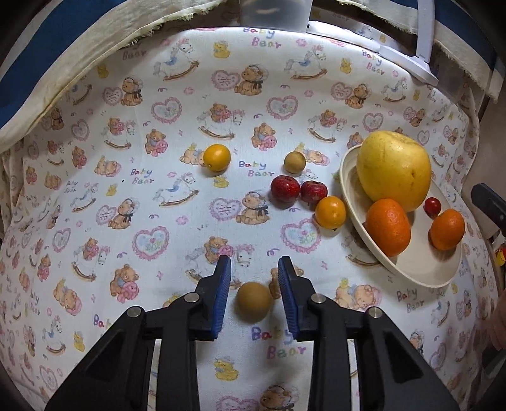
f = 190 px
**Estimate where the small orange citrus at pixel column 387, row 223 is relative to the camera in 3D, returning x, y, z in centimetres with axes x right, y down, z forward.**
(10.5, 1.0, 12.4)

